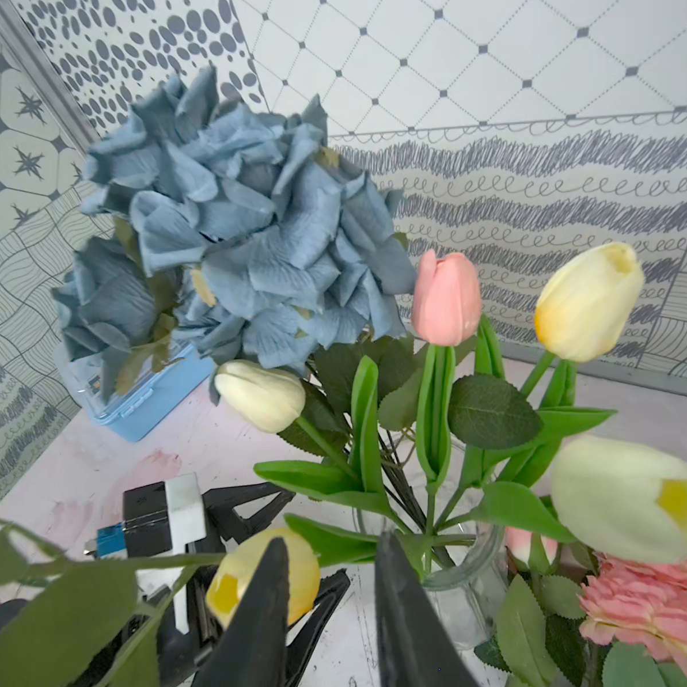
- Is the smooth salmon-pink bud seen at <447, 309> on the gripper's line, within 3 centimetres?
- no
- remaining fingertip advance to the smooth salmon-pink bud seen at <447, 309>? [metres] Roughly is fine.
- Close to 0.11 metres.
